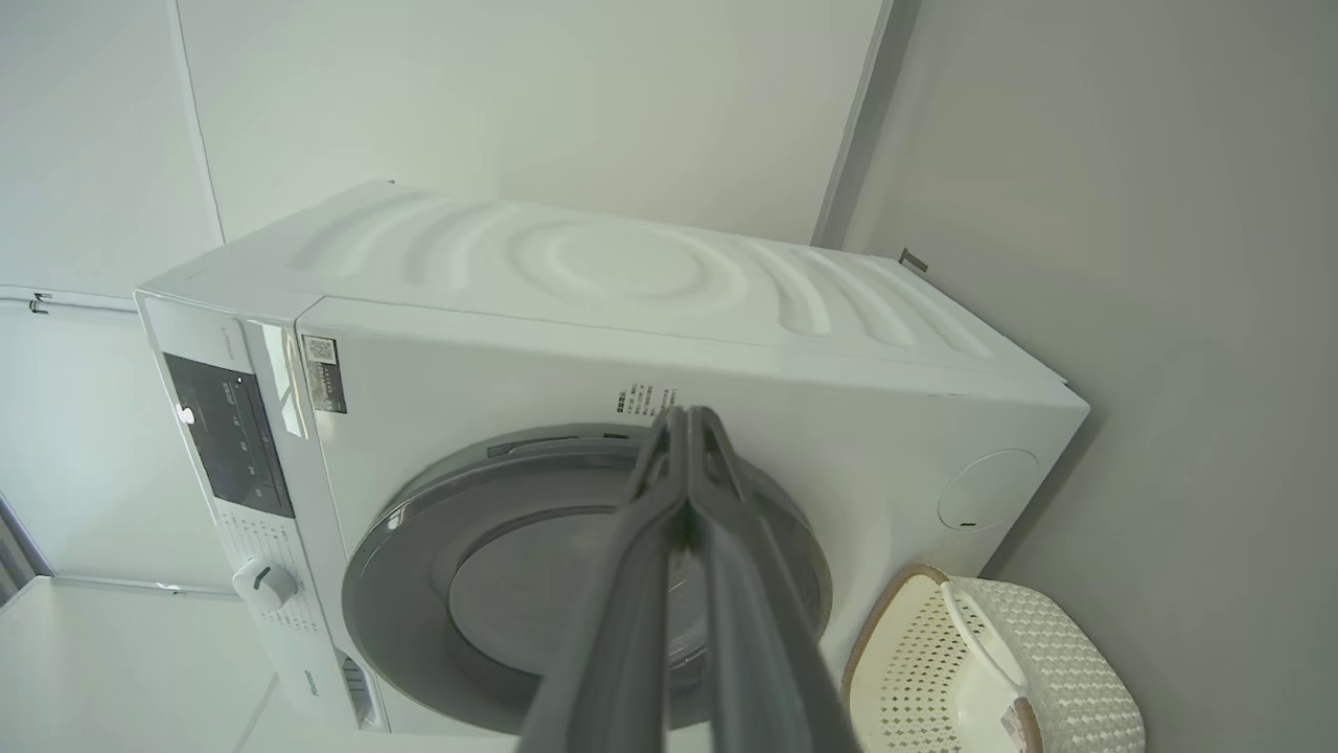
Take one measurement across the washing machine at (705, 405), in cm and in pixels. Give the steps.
True size ≈ 73.7 cm
Endpoints: (210, 510), (1011, 342)
Size in the image = √((1011 − 210)² + (510 − 342)²) = 818 px
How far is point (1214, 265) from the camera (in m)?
0.386
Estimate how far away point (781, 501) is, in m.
0.421
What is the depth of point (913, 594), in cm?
55.1
